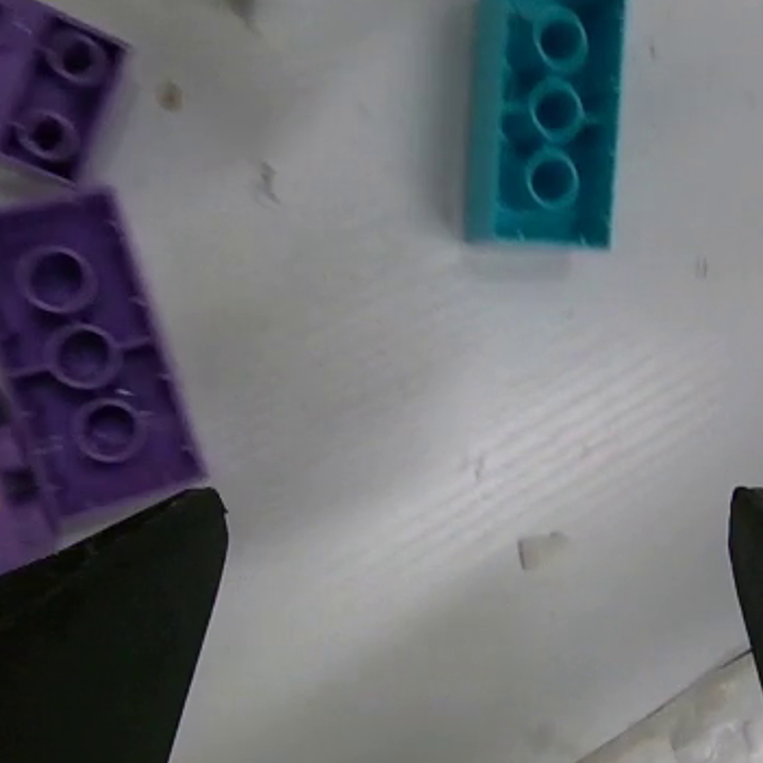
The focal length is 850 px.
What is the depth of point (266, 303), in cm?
20.3
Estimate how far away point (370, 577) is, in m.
0.221
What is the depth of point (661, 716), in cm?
25.5
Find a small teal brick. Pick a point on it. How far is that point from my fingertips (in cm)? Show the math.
Where the fingertips would meet: at (470, 507), depth ≈ 14.9 cm
Small teal brick: at (548, 44), depth ≈ 20.1 cm
Ahead = object depth - fingertip depth = 20.1 - 14.9 = 5.2 cm
Right of the fingertips ≈ 1.6 cm
Down from the fingertips ≈ -10.4 cm
Distance = sqrt(ahead^2 + right^2 + down^2) = sqrt(5.2^2 + 1.6^2 + (-10.4)^2) = 11.7 cm
